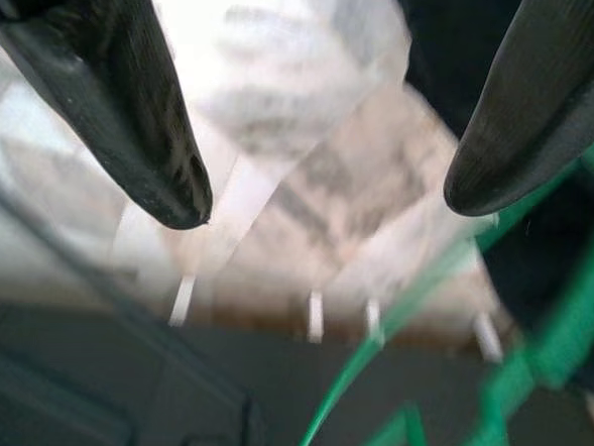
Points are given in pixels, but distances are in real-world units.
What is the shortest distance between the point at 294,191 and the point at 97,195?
46.2 centimetres

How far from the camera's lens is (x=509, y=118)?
0.07 m

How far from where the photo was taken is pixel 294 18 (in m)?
0.71

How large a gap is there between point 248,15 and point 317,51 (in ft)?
0.45

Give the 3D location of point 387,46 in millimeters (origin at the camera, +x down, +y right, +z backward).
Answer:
(-324, 167, -743)

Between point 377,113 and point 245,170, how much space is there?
1.024ft

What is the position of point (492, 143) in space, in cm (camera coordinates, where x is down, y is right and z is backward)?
(-1.6, 3.9, -8.0)

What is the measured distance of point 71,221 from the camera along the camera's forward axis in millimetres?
1012

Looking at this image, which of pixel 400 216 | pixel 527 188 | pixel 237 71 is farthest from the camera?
pixel 400 216

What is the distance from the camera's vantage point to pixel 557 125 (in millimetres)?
65

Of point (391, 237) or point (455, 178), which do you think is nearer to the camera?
point (455, 178)

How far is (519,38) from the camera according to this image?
0.07 m

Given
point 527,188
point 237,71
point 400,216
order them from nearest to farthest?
point 527,188, point 237,71, point 400,216

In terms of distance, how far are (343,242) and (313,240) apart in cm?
8.2

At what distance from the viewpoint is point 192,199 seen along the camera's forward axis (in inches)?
3.49

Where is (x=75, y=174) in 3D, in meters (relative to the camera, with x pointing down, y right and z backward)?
(-0.109, -0.496, -0.915)

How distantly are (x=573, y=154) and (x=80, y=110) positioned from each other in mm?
83

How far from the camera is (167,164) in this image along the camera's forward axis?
7.4cm

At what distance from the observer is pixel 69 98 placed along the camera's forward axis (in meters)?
0.06

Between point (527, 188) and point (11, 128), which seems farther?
point (11, 128)

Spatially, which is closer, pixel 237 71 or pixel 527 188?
pixel 527 188

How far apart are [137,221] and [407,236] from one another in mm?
694

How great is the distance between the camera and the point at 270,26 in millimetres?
715
